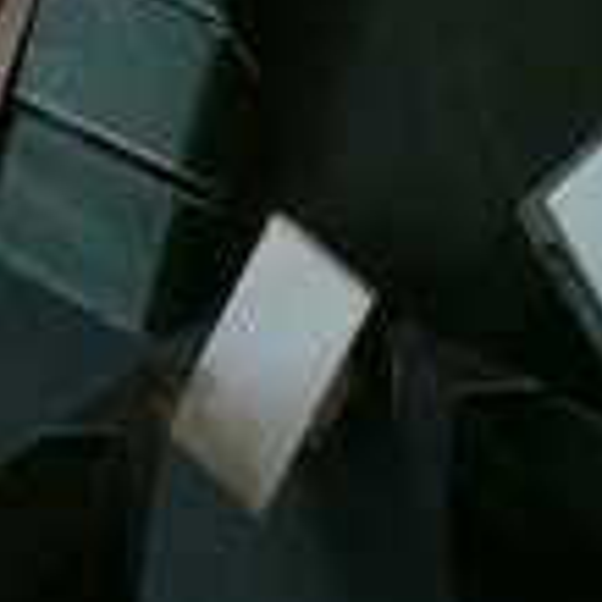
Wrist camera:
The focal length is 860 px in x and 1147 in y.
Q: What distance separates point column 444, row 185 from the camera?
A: Around 0.182 m
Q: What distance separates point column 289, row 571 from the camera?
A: Around 0.187 m
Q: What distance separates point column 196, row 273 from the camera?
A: Around 0.171 m
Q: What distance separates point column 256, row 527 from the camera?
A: Around 0.188 m
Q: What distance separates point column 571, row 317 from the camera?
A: Around 0.180 m
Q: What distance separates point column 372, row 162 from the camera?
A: Around 0.184 m
